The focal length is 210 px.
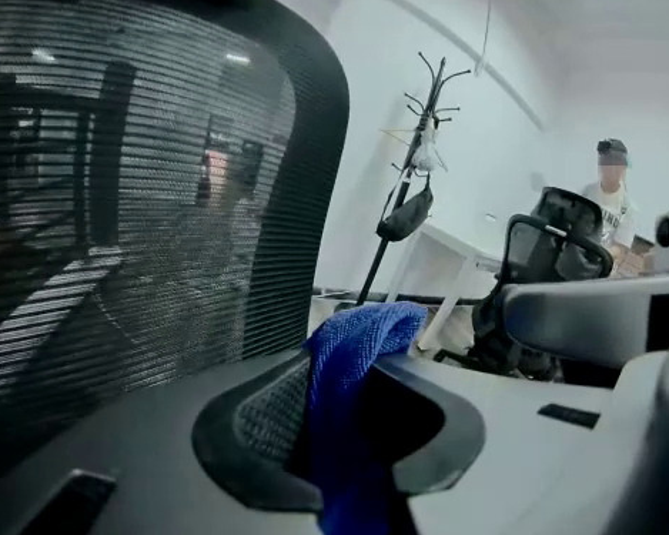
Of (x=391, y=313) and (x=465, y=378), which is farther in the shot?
(x=391, y=313)

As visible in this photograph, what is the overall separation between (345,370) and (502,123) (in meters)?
2.26

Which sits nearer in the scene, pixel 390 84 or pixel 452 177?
pixel 390 84

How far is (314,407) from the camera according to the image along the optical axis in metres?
0.09

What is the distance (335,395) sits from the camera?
8.3 centimetres

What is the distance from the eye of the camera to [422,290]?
190.5 cm

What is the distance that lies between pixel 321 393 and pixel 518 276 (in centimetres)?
127.0

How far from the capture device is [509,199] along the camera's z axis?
1713 mm

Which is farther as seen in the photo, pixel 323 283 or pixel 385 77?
pixel 323 283

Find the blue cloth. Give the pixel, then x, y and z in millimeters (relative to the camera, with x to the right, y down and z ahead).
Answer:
(358, 343), at (10, 31, 87)

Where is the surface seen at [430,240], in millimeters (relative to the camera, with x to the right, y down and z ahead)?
(769, -210, 1639)

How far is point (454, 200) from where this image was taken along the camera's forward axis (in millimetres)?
1526

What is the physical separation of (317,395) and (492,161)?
215.3 cm

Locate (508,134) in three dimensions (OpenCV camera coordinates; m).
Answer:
(1.550, -1.133, 1.385)

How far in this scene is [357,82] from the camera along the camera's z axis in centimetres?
99.1

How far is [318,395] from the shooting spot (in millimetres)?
86

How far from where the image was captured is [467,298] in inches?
87.30

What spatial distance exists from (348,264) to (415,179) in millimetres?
737

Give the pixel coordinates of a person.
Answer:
(611, 193)
